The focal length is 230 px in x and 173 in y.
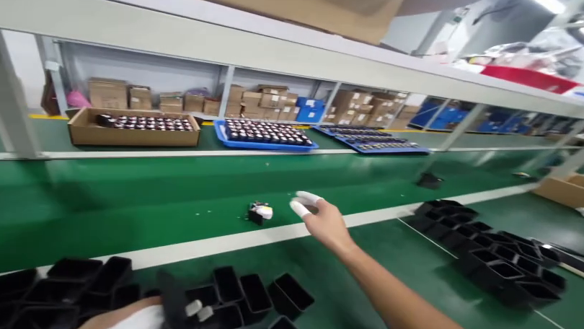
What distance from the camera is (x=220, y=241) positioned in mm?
417

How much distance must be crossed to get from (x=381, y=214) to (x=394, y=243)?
0.119 meters

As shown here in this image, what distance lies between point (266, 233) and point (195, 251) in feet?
0.472

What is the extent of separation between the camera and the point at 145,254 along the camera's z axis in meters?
0.351

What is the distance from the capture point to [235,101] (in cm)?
305.1

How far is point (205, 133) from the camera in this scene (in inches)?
35.97

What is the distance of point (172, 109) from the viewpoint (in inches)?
102.62

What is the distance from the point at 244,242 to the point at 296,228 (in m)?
0.119

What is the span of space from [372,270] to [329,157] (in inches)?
32.01

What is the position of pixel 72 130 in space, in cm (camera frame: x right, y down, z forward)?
(-64.3, -12.9, 52.7)

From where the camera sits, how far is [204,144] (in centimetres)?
80.5

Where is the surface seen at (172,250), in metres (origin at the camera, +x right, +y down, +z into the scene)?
(-0.211, 0.201, 0.372)

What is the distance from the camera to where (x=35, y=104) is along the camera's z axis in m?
1.843

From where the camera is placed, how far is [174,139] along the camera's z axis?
71.0cm

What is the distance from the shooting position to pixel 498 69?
55.3cm

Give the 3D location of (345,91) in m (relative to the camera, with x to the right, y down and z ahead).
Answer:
(0.921, -1.766, 4.345)

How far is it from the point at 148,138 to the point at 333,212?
24.88 inches
